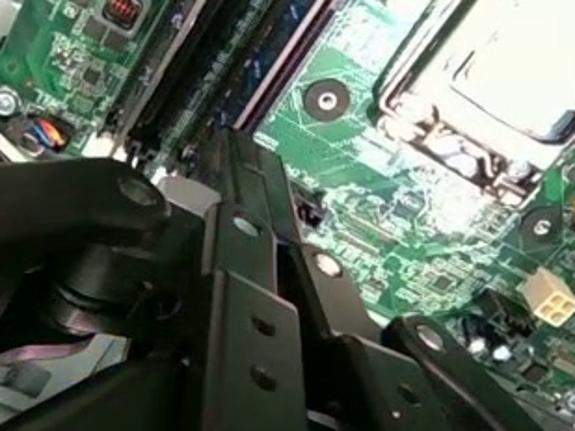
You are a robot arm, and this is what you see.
Operator: the depth at the processor socket at [534, 43]?
Robot: 19.1 cm.
Operator: In terms of distance to the camera, which is greater: the surface at [209, 125] or the surface at [419, 251]?
Robot: The surface at [419, 251].
Operator: In terms of depth, which comes first from the camera: the surface at [2, 231] or the surface at [562, 21]?
Robot: The surface at [2, 231].
Operator: depth of the surface at [430, 238] relative to the surface at [369, 430], how much more
Robot: 13.4 cm.
